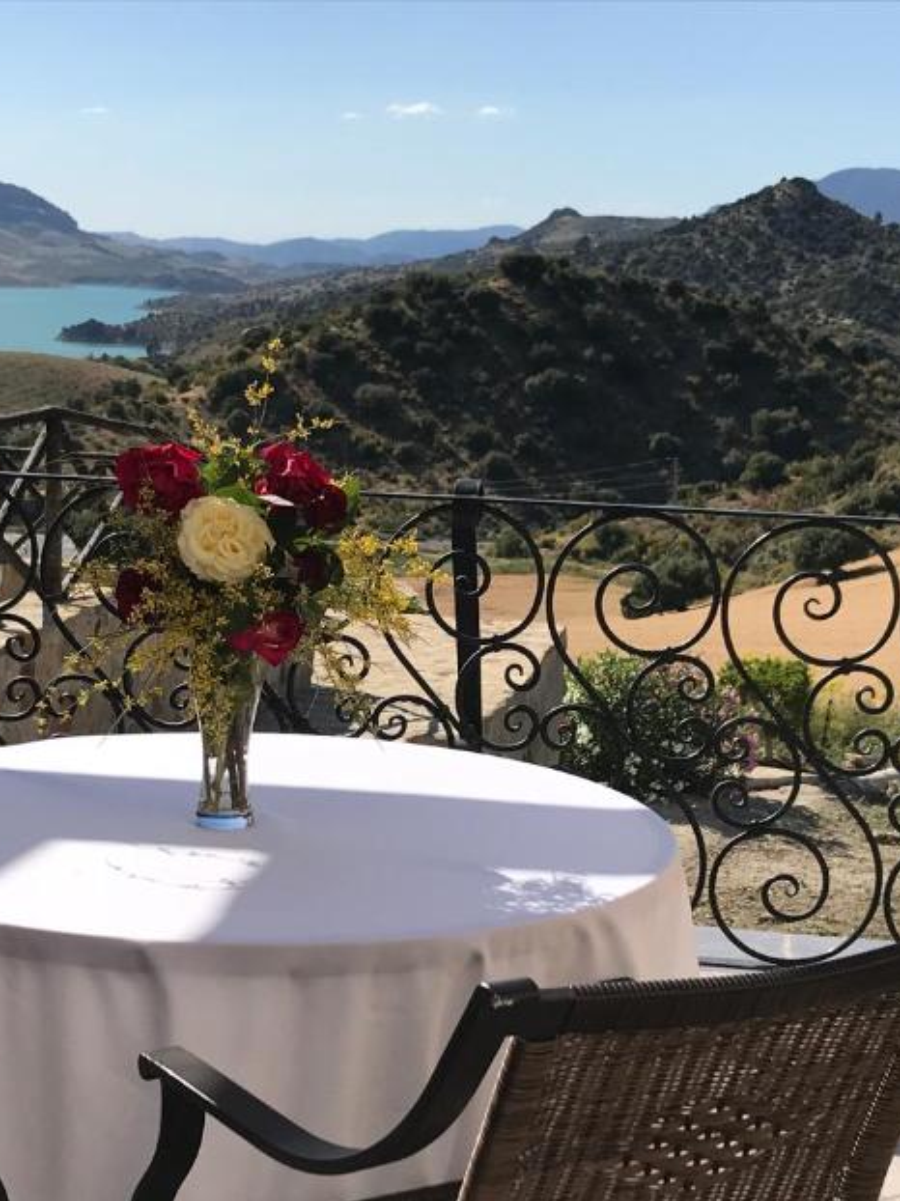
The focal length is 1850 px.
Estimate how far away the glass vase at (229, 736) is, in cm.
245.5
